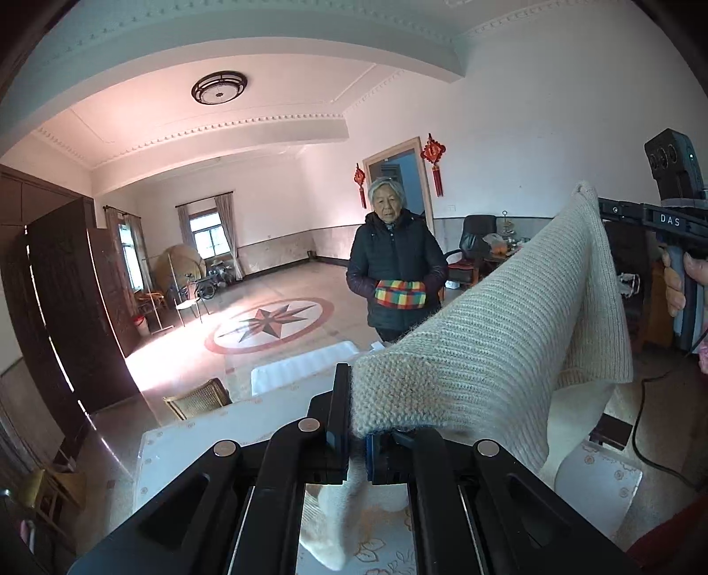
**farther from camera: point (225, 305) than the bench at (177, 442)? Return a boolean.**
True

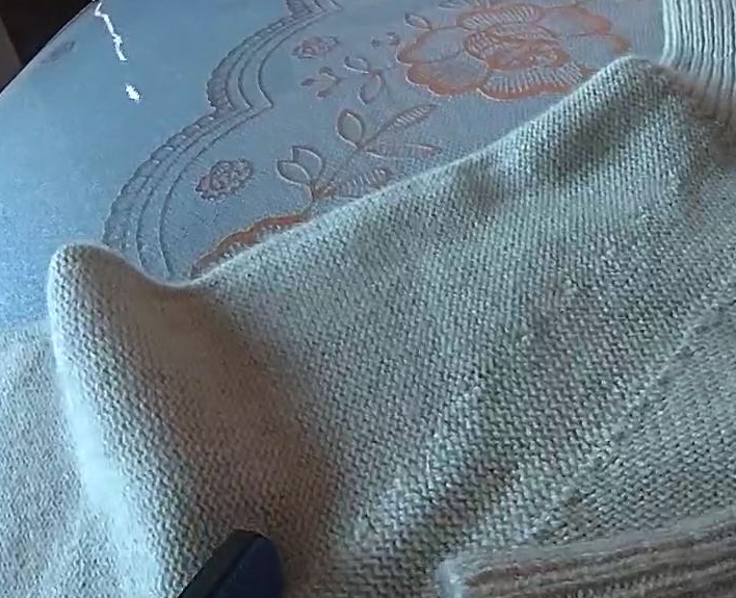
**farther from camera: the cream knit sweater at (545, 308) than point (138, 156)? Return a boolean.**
False

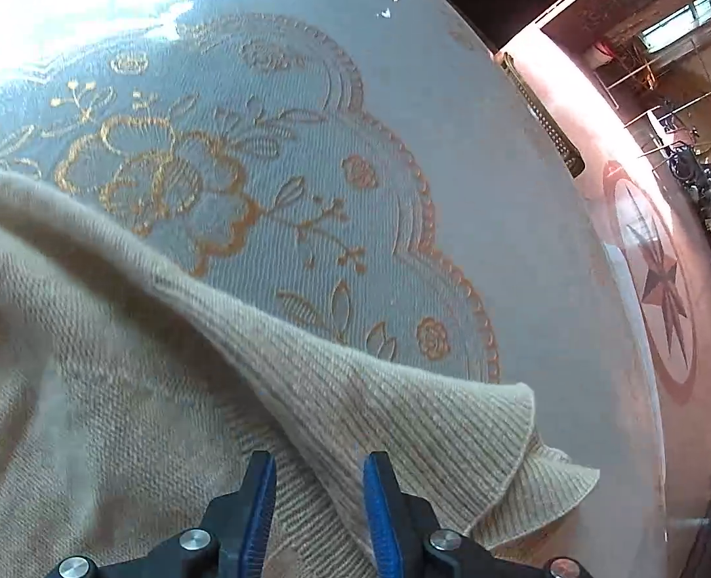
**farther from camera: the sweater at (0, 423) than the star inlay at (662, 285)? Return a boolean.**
False

